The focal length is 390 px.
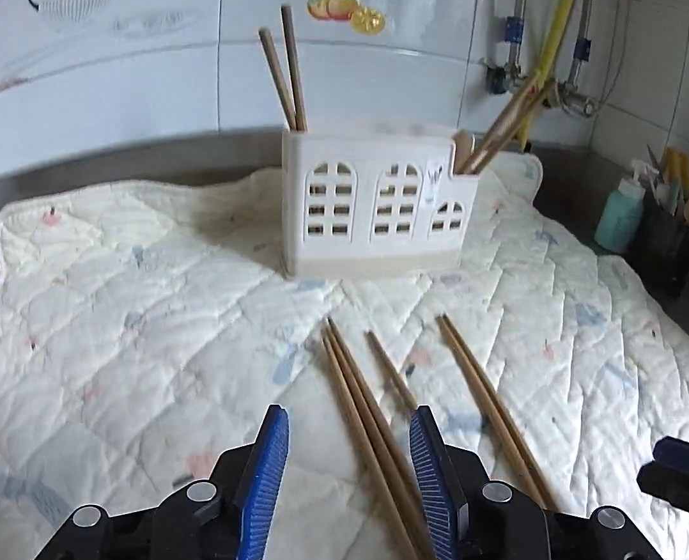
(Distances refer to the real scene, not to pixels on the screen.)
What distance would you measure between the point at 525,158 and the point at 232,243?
0.45m

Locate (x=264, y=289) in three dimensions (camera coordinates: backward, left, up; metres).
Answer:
(-0.361, 0.074, -0.009)

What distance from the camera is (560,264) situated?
1.491 feet

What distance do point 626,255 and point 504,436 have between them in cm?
48.3

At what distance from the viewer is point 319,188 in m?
0.33

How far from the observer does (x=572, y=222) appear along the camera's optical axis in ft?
2.02

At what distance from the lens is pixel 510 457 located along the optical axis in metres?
0.22

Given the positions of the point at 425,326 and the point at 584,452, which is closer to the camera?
the point at 584,452

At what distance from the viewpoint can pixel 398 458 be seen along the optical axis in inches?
8.70

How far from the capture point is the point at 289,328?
31.8 centimetres

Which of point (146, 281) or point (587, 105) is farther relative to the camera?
point (587, 105)

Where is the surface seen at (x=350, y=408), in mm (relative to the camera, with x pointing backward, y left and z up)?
(-252, -4, -85)

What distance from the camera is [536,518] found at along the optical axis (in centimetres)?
6.1

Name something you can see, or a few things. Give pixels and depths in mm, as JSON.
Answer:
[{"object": "teal bottle", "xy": [620, 217], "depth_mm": 508}, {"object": "dark utensil pot", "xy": [672, 236], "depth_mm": 431}, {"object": "white holder", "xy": [378, 203], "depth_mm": 350}]

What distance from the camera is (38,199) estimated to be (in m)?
0.35

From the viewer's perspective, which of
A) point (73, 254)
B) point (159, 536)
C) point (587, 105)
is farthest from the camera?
point (587, 105)

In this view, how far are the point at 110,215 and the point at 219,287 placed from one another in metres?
0.18

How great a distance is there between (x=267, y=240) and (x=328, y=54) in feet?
0.79
